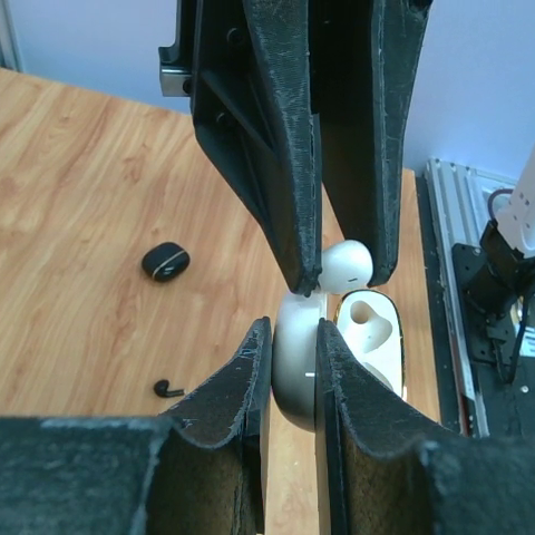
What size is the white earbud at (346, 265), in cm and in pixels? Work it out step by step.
Actual span ≈ 1.5 cm
Edges: (346, 241), (346, 292)
Span in pixels = 292 - 241 = 51 px
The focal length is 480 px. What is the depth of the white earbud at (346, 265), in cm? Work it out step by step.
Depth = focal length * actual span / span in pixels = 480 * 1.5 / 51 = 14.1 cm
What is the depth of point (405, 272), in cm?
67.4
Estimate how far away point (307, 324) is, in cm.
13.7
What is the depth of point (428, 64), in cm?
74.1
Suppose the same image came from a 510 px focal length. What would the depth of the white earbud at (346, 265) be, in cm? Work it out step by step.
Depth = focal length * actual span / span in pixels = 510 * 1.5 / 51 = 15.0 cm
